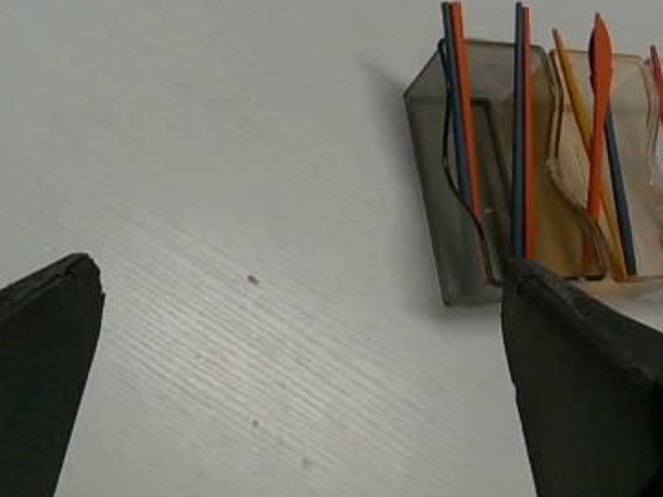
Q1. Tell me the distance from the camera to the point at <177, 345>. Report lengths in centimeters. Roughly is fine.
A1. 40 cm

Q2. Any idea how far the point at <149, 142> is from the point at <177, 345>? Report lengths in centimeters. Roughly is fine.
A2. 12 cm

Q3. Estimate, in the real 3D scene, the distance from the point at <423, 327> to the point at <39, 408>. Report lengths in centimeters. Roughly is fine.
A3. 34 cm

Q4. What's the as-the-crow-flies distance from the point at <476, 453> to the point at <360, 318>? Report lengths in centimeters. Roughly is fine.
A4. 10 cm

